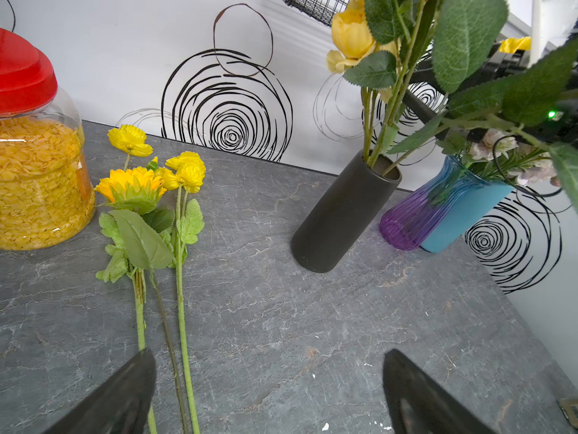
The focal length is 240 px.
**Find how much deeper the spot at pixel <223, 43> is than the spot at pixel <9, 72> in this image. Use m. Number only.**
0.283

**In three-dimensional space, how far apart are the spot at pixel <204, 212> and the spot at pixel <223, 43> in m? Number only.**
0.316

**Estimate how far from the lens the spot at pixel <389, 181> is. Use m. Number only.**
0.334

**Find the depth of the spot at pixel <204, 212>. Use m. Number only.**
0.441

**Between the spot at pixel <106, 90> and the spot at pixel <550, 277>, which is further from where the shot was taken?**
spot at pixel <550, 277>

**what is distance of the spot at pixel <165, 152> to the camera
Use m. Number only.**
0.499

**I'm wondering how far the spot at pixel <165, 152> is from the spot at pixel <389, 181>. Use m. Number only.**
0.438

